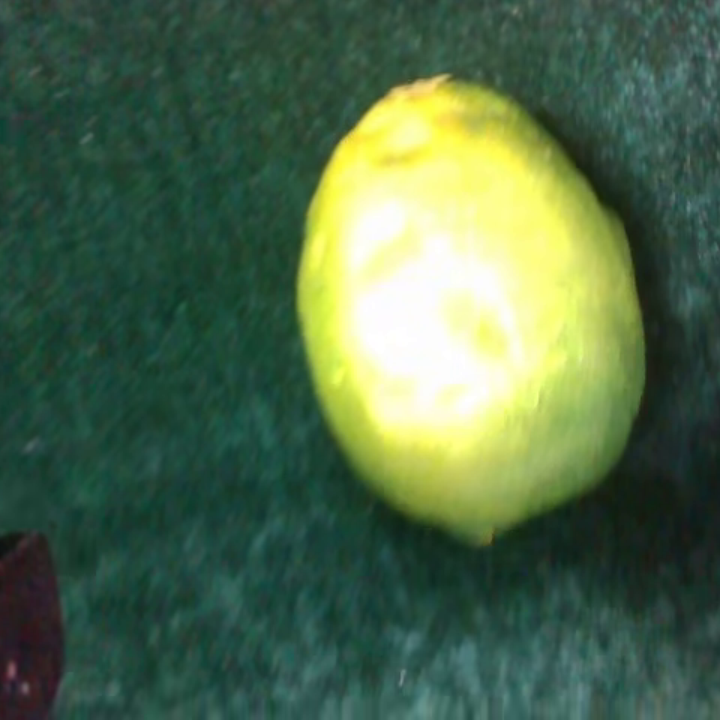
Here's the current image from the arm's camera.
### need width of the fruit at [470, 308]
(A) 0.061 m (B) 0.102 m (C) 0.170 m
A

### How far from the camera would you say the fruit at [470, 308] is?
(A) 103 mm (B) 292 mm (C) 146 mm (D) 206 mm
C

